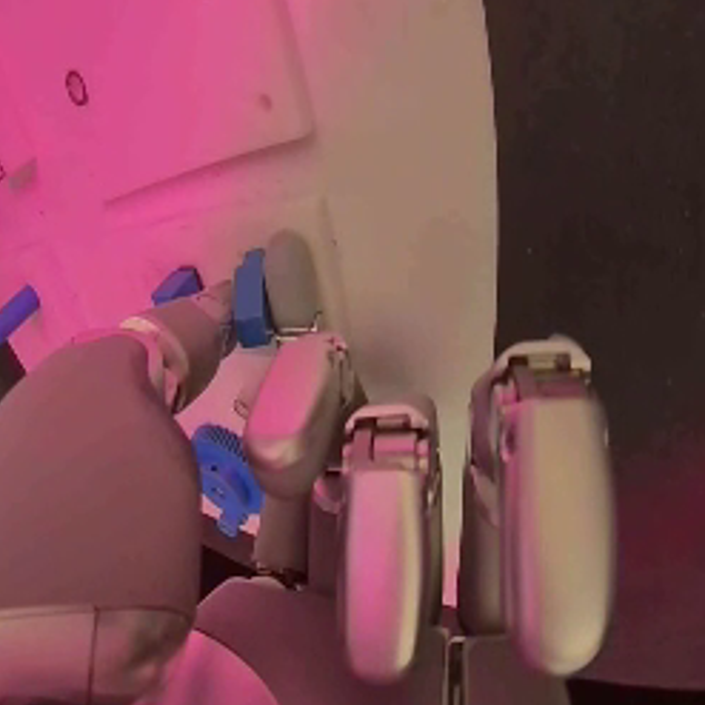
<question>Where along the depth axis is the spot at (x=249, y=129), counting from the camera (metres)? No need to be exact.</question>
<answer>0.11 metres</answer>
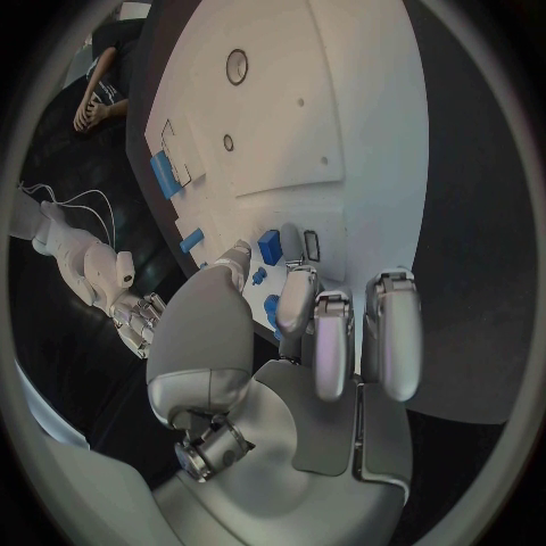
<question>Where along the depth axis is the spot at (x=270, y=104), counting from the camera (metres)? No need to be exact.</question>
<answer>0.08 metres</answer>
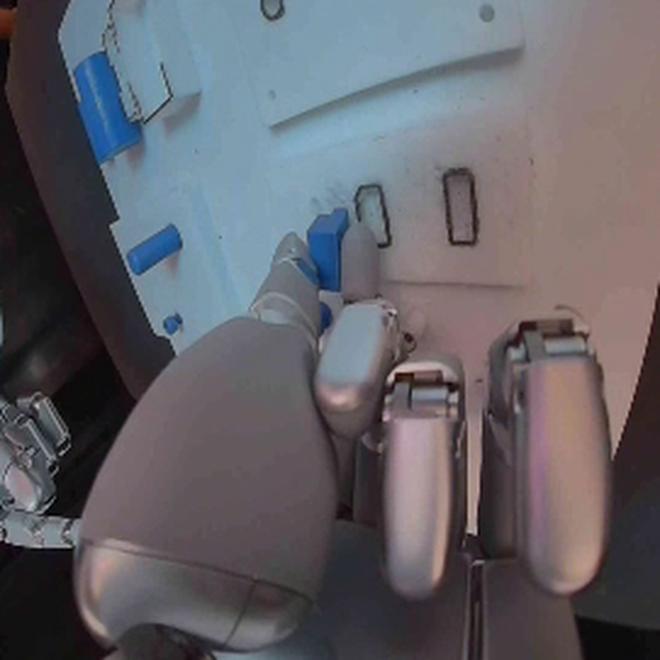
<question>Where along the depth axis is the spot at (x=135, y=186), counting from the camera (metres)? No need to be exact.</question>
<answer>0.23 metres</answer>
